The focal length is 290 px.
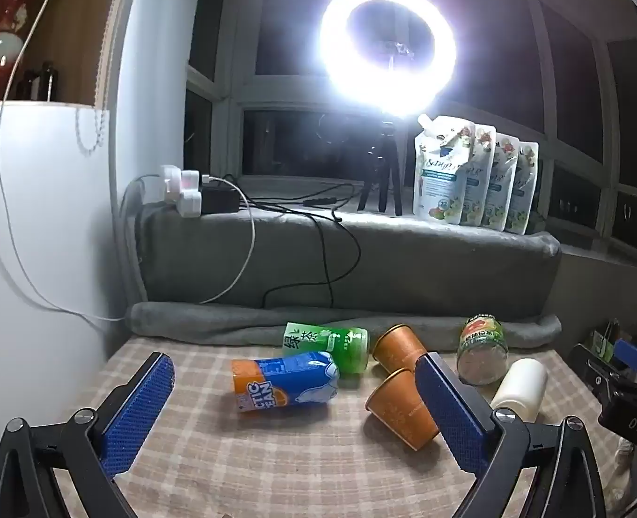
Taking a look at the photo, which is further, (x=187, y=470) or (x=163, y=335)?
(x=163, y=335)

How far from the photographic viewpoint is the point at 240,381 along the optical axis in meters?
0.281

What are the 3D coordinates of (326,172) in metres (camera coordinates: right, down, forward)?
(0.037, -0.363, 1.175)

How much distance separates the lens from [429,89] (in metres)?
0.447

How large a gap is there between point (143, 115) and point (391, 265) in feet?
1.803

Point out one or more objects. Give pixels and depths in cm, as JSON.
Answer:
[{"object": "green tea bottle", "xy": [329, 346], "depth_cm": 36.8}, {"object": "blue-orange can", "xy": [284, 381], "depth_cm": 29.5}, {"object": "white cup", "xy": [521, 388], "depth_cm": 26.1}]

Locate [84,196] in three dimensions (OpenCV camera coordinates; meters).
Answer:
(-0.357, -0.103, 0.329)

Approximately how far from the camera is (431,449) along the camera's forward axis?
260 millimetres

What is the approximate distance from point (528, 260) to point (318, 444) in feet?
1.599

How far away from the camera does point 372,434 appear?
28.8 cm

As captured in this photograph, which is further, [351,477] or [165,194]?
[165,194]

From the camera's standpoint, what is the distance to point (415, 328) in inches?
17.26

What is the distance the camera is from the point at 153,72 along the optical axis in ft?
1.452

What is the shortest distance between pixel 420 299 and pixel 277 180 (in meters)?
0.857

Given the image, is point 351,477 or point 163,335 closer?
point 351,477

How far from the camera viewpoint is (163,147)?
55.5 cm

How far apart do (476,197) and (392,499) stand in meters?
0.558

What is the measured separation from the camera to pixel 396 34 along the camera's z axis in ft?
1.441
